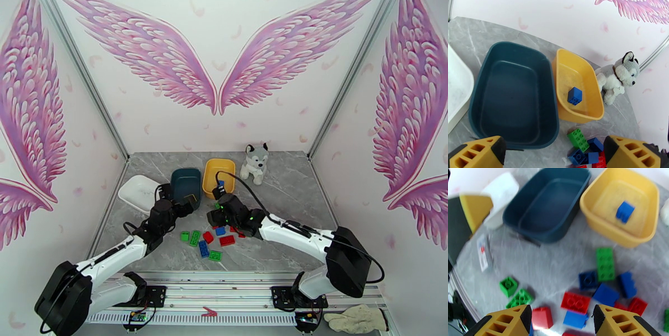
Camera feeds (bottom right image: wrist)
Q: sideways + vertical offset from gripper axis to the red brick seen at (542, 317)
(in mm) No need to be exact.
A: 37 millimetres left; 104 millimetres down
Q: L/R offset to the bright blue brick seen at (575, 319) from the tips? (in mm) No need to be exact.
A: 23 millimetres right
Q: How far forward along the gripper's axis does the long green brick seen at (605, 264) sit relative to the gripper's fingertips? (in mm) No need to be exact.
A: 115 millimetres
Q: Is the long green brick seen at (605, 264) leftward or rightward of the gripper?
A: Right
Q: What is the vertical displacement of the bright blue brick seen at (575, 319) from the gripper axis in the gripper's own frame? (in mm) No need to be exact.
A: 109 millimetres down
